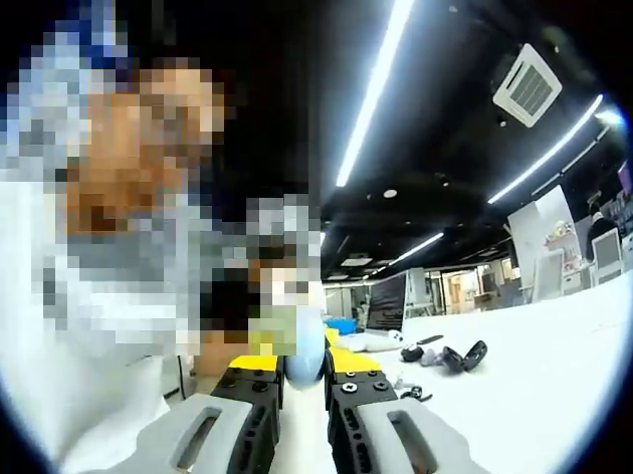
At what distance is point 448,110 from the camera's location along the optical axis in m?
1.66

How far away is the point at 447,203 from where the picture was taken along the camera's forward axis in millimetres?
3250

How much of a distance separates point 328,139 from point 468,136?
5.847 ft

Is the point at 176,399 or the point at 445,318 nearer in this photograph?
the point at 176,399

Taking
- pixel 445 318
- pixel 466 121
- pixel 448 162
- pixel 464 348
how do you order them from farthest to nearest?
pixel 448 162 → pixel 466 121 → pixel 445 318 → pixel 464 348

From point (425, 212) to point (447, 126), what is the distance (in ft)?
6.41

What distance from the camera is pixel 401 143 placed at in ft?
7.35

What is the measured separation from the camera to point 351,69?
1.38m

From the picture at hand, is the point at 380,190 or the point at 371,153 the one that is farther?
the point at 380,190

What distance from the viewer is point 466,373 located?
239 mm

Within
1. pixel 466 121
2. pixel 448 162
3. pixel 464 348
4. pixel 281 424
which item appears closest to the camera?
pixel 281 424

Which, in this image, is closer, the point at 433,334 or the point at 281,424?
the point at 281,424

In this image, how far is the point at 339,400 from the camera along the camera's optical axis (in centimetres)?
5.8

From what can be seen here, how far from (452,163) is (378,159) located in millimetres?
1124

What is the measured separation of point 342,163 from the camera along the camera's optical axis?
251.2 cm

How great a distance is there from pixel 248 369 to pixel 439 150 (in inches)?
116.39

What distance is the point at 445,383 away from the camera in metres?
0.23

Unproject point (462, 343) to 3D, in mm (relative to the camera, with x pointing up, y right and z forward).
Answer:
(-287, 409, 427)

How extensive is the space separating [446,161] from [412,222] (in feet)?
5.52

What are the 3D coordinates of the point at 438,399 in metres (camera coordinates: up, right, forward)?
(-0.216, 0.170, 0.188)

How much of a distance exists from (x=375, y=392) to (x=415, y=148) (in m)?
2.79

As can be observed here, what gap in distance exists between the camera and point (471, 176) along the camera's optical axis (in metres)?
2.56

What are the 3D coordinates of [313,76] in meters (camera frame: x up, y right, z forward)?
(1.423, -0.005, 1.483)
